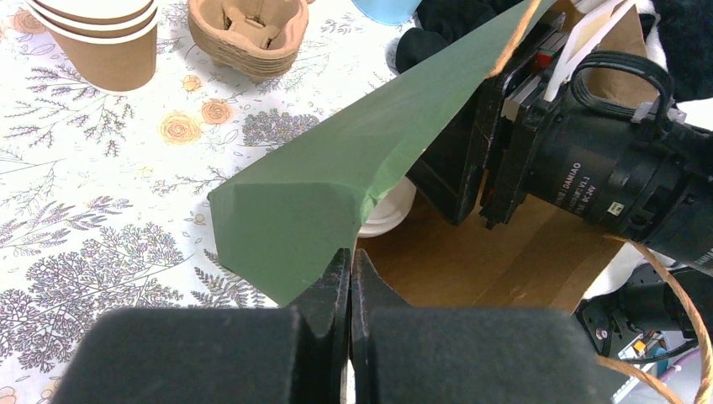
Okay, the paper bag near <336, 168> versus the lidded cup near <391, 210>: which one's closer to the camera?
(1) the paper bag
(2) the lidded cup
(1) the paper bag

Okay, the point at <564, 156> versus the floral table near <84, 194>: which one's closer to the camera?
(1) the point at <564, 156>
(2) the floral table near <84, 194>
(1) the point at <564, 156>

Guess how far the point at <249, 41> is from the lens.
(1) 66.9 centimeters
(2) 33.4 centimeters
(2) 33.4 centimeters

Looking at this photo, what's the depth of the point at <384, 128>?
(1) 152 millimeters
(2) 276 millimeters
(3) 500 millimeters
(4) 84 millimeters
(1) 152 millimeters

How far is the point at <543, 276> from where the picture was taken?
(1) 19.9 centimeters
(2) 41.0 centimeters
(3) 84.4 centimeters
(1) 19.9 centimeters

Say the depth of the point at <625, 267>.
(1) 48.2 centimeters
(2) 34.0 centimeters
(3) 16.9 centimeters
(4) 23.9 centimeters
(1) 48.2 centimeters

